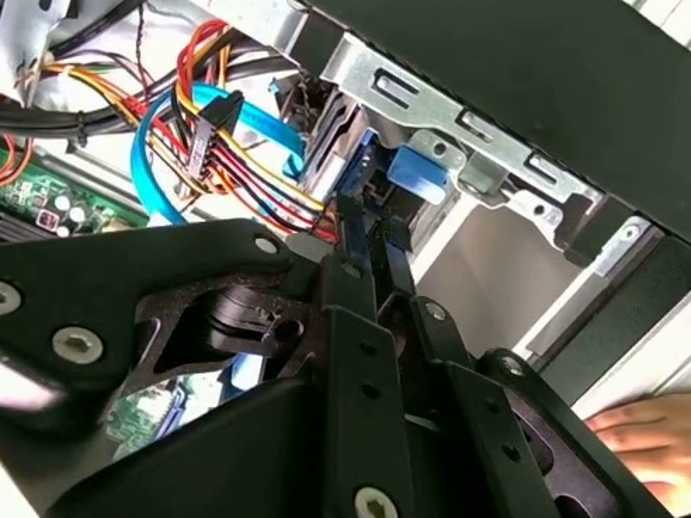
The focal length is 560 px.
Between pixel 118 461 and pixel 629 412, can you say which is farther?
pixel 629 412

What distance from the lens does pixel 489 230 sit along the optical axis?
0.902 feet

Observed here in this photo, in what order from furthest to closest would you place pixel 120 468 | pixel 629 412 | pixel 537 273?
1. pixel 629 412
2. pixel 537 273
3. pixel 120 468

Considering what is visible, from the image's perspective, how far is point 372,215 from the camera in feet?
0.539

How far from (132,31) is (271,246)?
0.719 ft

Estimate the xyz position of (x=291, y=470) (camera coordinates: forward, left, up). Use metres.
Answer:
(0.072, 0.007, -0.028)

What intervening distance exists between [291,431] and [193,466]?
0.054 feet

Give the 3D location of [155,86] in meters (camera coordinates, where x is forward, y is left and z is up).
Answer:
(0.240, 0.082, 0.075)

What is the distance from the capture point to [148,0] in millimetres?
271

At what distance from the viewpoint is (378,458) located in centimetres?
7.0

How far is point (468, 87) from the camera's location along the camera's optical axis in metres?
0.133

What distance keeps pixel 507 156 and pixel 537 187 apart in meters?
0.013

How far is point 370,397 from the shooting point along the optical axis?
8.1cm

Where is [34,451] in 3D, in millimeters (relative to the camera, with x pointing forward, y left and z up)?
(65, 38, -23)

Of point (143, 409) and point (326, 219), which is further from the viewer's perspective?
point (143, 409)

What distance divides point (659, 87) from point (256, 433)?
12.3 cm

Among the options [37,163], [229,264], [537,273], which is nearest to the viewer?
[229,264]

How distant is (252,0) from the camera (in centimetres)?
12.7

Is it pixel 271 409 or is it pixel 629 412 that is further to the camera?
pixel 629 412

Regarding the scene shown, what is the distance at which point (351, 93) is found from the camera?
0.138 m

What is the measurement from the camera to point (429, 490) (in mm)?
80

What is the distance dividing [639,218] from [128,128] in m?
0.209
